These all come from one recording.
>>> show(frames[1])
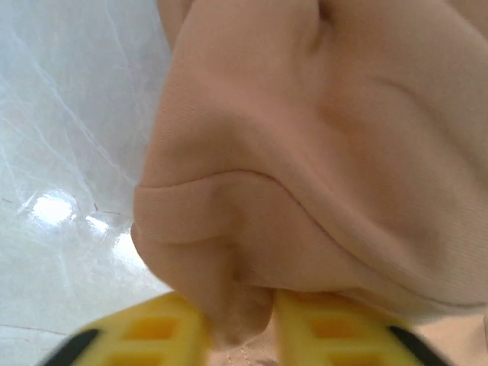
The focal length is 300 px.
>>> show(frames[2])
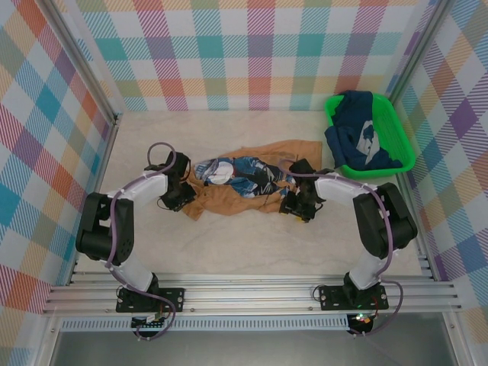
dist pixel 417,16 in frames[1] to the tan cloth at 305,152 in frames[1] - 2 inches
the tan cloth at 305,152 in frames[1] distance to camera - 3 inches
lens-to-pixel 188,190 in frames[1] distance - 3 inches
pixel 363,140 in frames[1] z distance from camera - 3 inches
